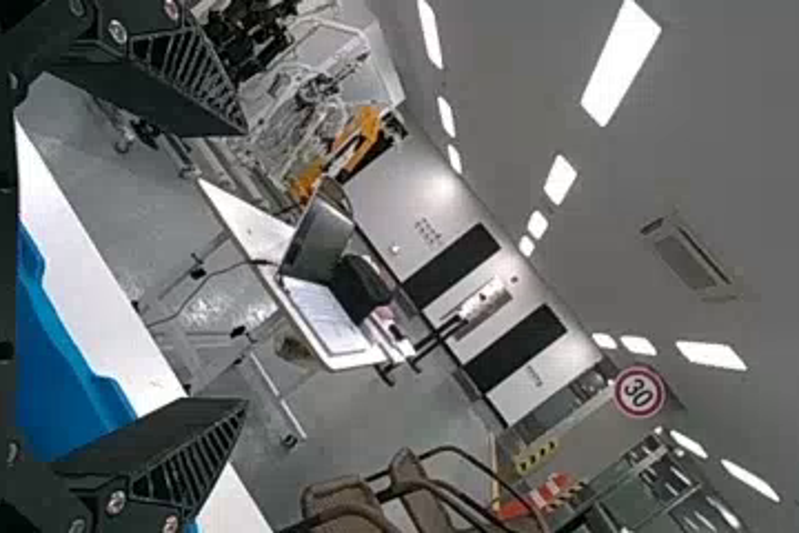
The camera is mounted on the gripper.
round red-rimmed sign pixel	(638, 391)
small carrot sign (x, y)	Not found.
